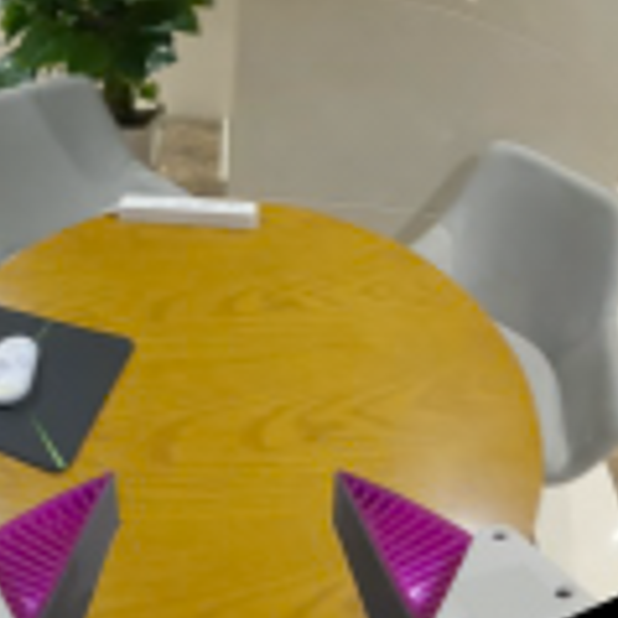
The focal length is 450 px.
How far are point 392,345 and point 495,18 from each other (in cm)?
103.2

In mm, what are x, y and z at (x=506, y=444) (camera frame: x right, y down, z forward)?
(250, 163, 508)

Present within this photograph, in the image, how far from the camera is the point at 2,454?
0.37 meters

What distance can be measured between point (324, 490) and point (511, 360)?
36.4 cm

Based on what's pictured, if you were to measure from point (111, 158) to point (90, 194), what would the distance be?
0.12m

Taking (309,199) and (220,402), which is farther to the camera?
(309,199)

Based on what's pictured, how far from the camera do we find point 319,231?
801 mm

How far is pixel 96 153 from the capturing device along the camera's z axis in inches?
46.19

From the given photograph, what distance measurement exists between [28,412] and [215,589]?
27.6cm

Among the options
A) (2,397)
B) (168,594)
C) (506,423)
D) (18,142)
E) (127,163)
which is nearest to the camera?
(168,594)

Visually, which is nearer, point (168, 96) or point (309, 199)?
point (309, 199)

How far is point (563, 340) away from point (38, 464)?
1277 millimetres

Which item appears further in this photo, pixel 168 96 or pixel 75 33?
pixel 168 96

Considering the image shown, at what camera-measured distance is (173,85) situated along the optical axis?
3.36m

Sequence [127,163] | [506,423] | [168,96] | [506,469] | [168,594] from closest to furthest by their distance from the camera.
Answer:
[168,594] → [506,469] → [506,423] → [127,163] → [168,96]

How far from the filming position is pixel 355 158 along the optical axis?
4.048 ft

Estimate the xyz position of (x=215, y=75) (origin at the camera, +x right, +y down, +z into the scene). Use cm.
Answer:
(-70.6, -194.5, 336.6)

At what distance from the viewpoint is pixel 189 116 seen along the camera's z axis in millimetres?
3565

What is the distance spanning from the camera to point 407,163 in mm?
1265

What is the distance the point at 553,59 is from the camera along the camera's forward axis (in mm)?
1081

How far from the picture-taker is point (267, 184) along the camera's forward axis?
1.25 meters

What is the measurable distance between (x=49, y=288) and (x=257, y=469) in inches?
15.66

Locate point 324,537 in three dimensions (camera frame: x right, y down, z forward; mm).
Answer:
(22, 213, 389)
